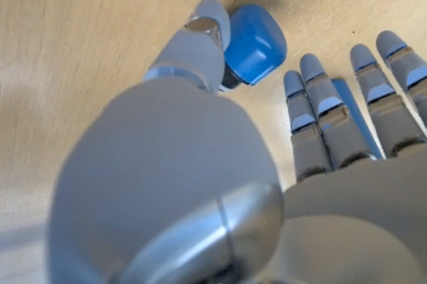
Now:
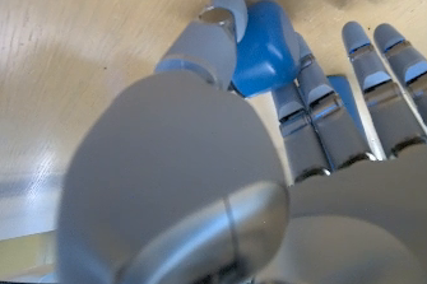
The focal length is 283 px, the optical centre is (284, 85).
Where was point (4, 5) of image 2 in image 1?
[69, 48]
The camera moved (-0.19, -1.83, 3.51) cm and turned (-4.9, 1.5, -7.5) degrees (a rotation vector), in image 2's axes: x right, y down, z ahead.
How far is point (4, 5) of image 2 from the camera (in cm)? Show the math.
In image 1: (69, 48)
Lens distortion: small, but non-square pixels can throw off triangulation
Depth by eye ≈ 12.6 cm
